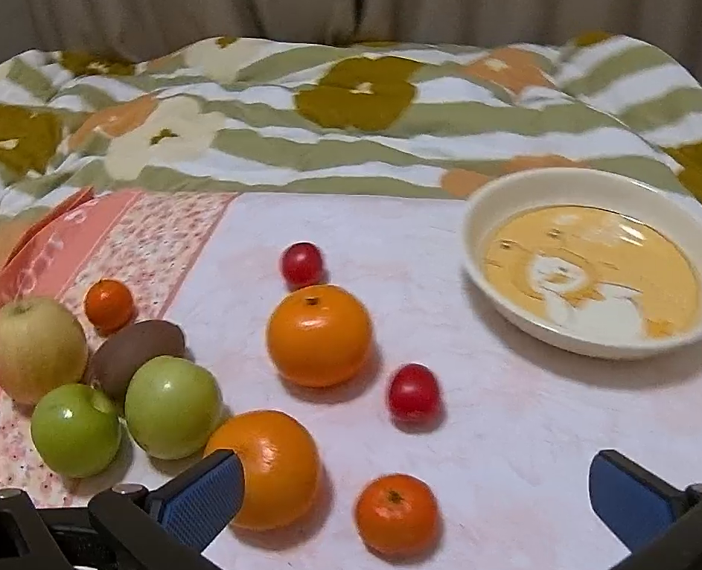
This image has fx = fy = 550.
The pink towel near (554,462) is at a depth of 26.8 centimeters.
Measured in 3D, the distance from the kiwi near (138,354) to the pink towel near (554,462) is 24.4 centimeters.
Comparing the flowered green-striped quilt near (331,120) and the kiwi near (138,354), the more distant object is the flowered green-striped quilt.
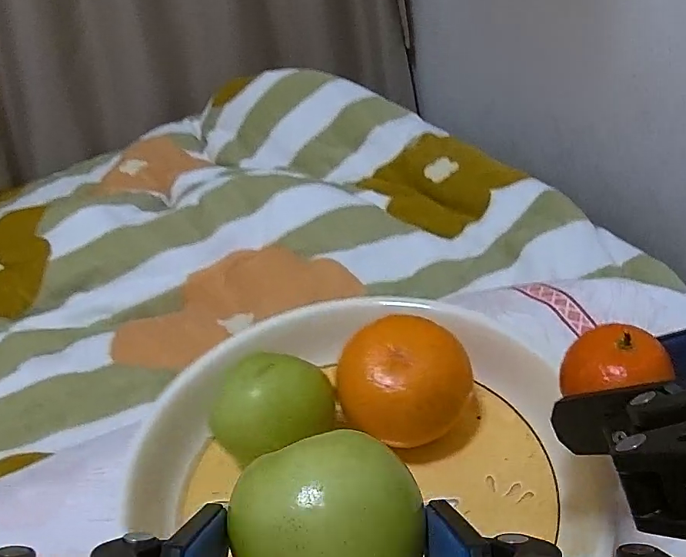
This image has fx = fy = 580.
The spot at pixel (616,372) is at a depth of 15.9 centimeters.
Measured in 3D, the distance from the apple near (328,528) to the plate near (151,436) is 14.2 centimeters.
Comparing the apple near (328,528) and the plate near (151,436), the more distant object is the plate.
